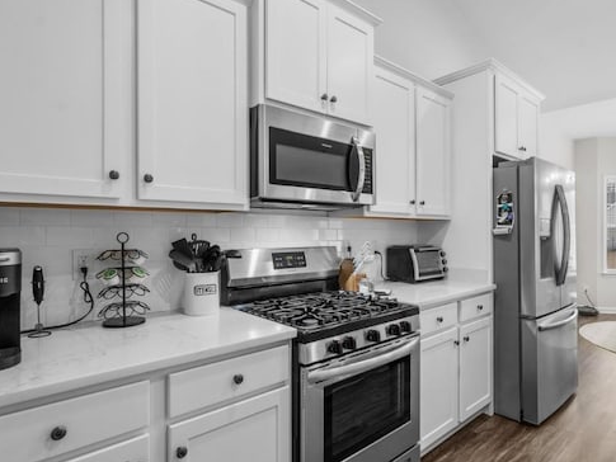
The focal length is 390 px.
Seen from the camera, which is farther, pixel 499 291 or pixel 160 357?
pixel 499 291

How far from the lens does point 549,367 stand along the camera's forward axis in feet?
9.27

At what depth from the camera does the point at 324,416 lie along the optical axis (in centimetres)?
161

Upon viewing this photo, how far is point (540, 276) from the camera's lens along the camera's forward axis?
9.18ft

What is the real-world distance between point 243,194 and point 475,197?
6.53ft

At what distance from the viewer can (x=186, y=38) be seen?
1665mm

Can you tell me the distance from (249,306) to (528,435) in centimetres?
211

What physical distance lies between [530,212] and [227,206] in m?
2.14

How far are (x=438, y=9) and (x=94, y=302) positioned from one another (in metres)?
3.63

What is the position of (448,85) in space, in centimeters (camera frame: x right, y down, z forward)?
(115, -119, 322)

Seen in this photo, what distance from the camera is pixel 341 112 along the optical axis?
220cm

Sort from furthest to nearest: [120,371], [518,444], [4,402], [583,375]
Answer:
[583,375] → [518,444] → [120,371] → [4,402]

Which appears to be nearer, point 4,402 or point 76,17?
point 4,402

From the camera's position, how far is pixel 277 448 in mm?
1511

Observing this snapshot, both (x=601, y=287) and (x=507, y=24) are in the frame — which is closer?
(x=507, y=24)

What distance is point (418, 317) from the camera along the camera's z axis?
2.08 metres

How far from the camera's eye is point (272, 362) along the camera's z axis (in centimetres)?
150

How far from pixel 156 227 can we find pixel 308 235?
0.98m

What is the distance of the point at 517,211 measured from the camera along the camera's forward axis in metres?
2.80

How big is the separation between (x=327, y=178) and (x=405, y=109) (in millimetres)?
1060

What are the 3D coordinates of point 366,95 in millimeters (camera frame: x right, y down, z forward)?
(347, -802, 2343)

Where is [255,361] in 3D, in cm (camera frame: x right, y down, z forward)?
(-19, 48, 144)

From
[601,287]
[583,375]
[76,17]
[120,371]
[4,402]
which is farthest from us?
[601,287]
